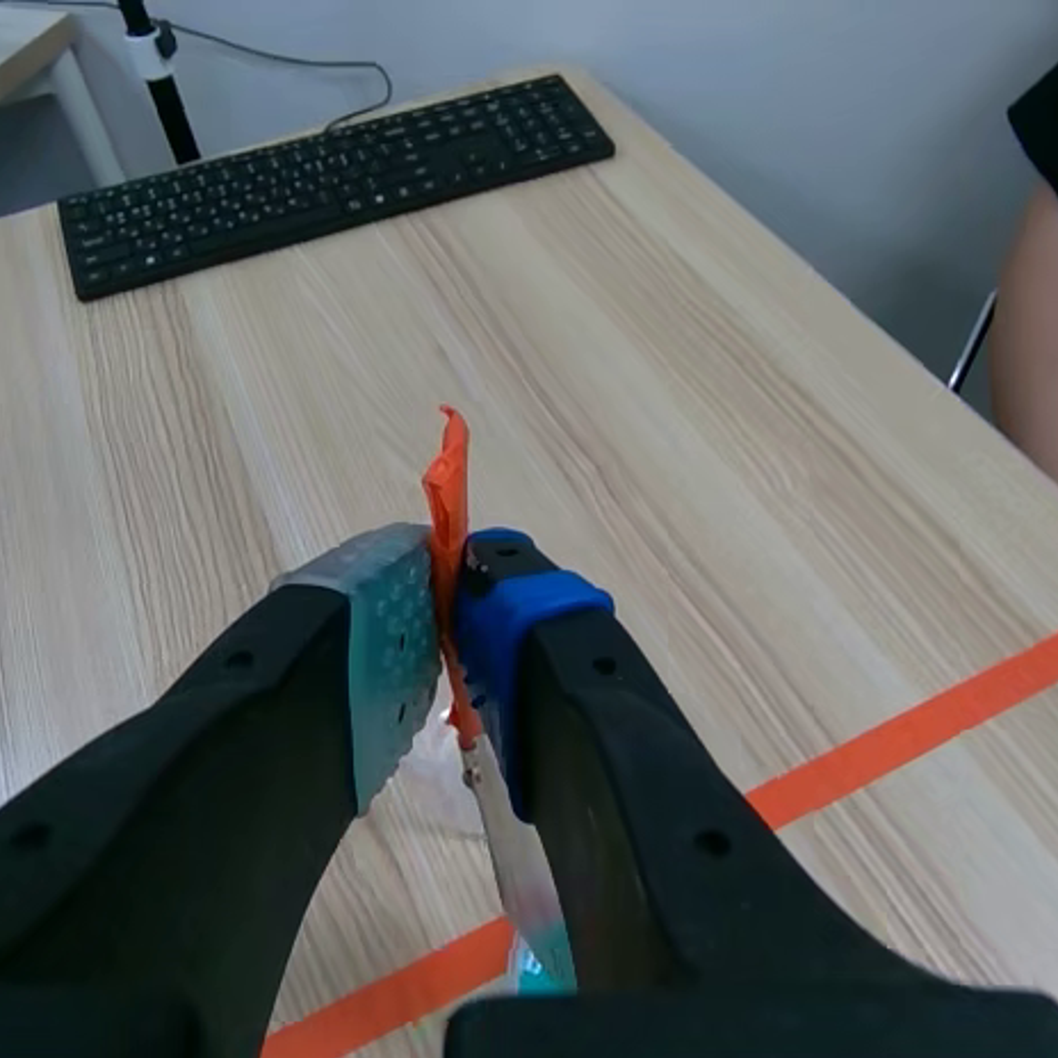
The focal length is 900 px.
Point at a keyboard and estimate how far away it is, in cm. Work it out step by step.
Location: (329, 172)
Edges: (66, 252), (589, 113)
Size in pixels = √((589 − 66)² + (252 − 113)²) = 541 px
Physical size ≈ 42.3 cm
Distance from the camera = focal length × physical size / size in pixels = 900 × 42.3 / 541 = 70.4 cm
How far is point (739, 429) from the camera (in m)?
0.54
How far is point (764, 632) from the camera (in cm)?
44.9
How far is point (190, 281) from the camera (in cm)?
64.8
